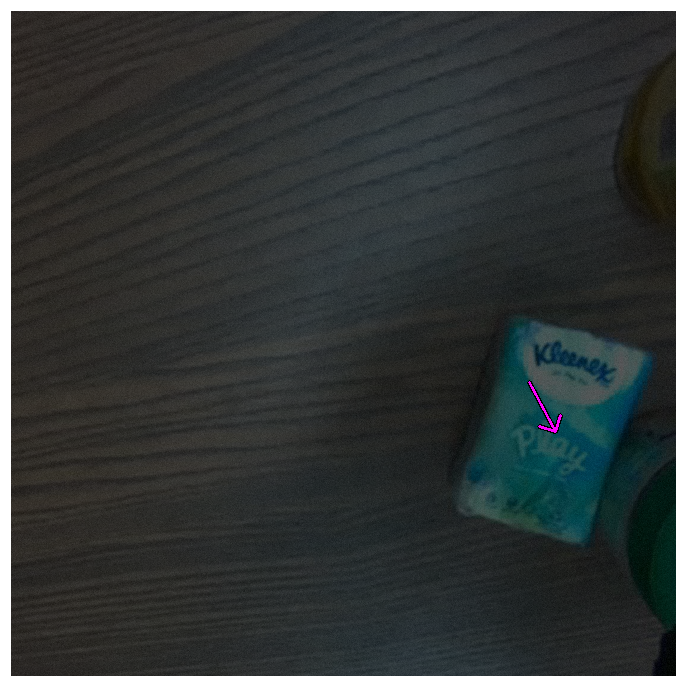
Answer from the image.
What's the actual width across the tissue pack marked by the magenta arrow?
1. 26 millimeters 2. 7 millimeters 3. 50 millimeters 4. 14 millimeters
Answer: 3
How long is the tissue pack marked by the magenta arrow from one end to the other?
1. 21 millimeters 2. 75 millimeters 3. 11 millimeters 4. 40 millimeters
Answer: 2
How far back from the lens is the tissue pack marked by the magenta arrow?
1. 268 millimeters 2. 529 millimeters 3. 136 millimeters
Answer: 1
